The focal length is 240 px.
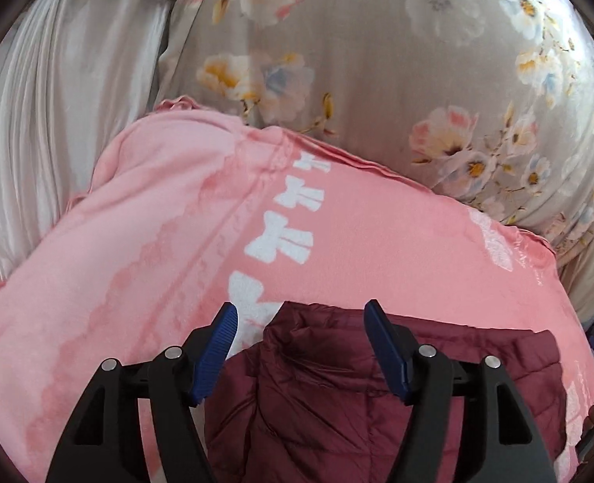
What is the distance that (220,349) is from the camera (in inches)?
3.45

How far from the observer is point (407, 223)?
1.625 ft

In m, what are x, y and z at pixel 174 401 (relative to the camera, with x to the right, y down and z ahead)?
(-0.034, 0.045, 0.049)

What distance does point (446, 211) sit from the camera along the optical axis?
0.565 meters

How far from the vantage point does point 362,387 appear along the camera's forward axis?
7.52 inches

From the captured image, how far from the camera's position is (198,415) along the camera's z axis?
152 mm

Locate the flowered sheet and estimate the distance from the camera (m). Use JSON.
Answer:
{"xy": [377, 84], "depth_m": 0.451}

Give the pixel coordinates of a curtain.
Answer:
[65,96]

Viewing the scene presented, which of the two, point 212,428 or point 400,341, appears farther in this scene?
point 212,428

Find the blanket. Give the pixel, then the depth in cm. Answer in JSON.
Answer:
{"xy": [163, 229], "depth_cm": 31.8}

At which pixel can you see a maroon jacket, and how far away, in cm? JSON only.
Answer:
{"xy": [331, 412], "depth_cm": 17.2}

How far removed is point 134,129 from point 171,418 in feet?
1.854

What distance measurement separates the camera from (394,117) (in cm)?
50.1

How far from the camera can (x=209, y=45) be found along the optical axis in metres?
0.409

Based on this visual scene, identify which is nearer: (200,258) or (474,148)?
(200,258)

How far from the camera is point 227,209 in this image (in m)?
0.394

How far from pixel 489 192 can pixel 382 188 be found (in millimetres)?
463

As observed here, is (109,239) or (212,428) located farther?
(109,239)

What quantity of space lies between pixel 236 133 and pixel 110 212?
33.3 cm

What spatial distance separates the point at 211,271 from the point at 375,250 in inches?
10.66

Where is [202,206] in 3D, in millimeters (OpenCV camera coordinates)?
(-161, -59, 383)
